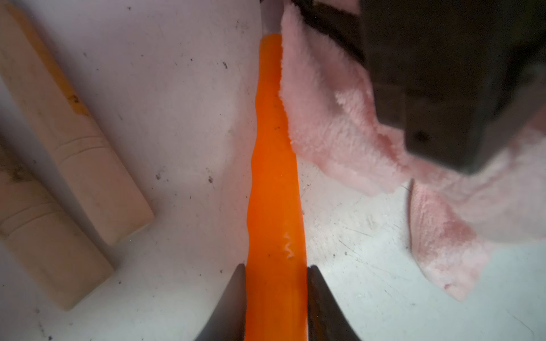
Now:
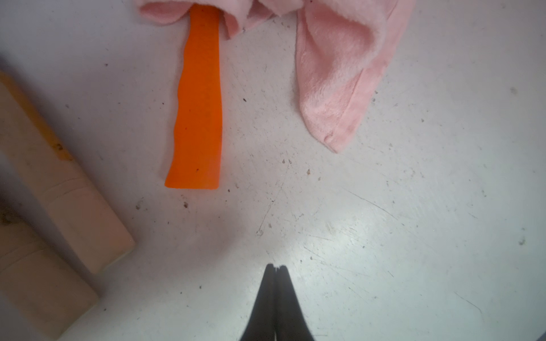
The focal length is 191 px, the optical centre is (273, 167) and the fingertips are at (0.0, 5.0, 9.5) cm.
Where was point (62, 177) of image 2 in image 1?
[77, 132]
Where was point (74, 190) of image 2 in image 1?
[90, 150]
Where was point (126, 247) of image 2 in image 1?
[145, 220]
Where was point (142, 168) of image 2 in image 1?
[164, 133]
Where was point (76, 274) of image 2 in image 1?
[91, 243]
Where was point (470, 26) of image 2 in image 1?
out of view
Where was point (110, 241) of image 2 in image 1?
[127, 211]
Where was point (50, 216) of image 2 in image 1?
[63, 176]
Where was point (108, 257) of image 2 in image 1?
[125, 228]
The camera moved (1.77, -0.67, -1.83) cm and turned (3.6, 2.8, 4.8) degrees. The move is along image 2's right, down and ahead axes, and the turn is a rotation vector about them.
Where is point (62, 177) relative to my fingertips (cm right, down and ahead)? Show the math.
Match in image 1: (77, 132)
Lens distortion: small, but non-square pixels can throw off triangulation
Depth by eye ~ 10.6 cm
Right of the camera = (x - centre x) * depth / focal length = (62 - 273) * 10.6 / 191 = -11.7 cm
Down from the camera = (y - centre y) * depth / focal length = (177 - 167) * 10.6 / 191 = 0.6 cm
Offset = (right, down, depth) - fingertips = (-11.7, 0.6, 10.6) - (0.0, 5.0, 9.5) = (-11.7, -4.4, 1.1) cm
If I closed now, would that point be between the fingertips? no
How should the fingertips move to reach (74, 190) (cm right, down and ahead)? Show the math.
Match in image 1: (90, 150)
Lens distortion: small, but non-square pixels can throw off triangulation
Depth by eye ~ 10.7 cm
Right of the camera = (x - centre x) * depth / focal length = (74 - 273) * 10.7 / 191 = -11.1 cm
Down from the camera = (y - centre y) * depth / focal length = (190 - 167) * 10.7 / 191 = 1.3 cm
Offset = (right, down, depth) - fingertips = (-11.1, 1.3, 10.7) - (0.0, 5.0, 9.5) = (-11.1, -3.7, 1.2) cm
If I closed now, would that point be between the fingertips? no
